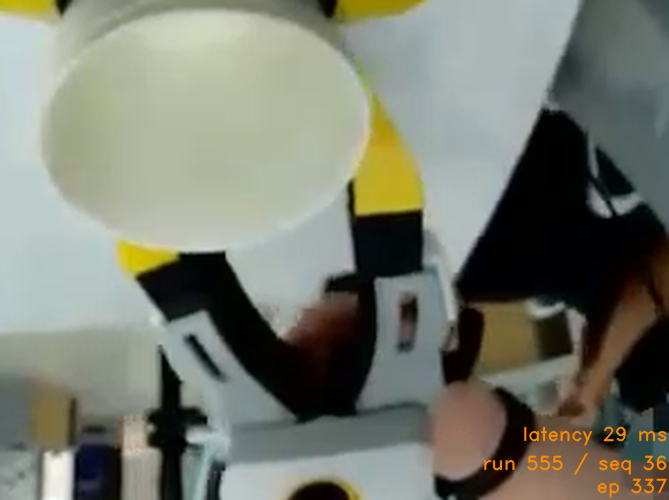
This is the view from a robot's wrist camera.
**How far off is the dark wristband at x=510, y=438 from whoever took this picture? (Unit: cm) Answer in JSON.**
{"value_cm": 24.4}

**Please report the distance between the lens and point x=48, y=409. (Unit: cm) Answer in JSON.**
{"value_cm": 414.8}

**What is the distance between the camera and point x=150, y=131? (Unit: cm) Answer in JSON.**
{"value_cm": 9.9}

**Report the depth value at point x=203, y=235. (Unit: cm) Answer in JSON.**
{"value_cm": 10.8}

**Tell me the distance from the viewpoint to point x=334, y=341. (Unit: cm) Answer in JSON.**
{"value_cm": 21.0}

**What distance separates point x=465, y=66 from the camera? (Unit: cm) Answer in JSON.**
{"value_cm": 26.0}

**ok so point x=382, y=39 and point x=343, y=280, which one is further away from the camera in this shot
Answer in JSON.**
{"value": "point x=343, y=280"}

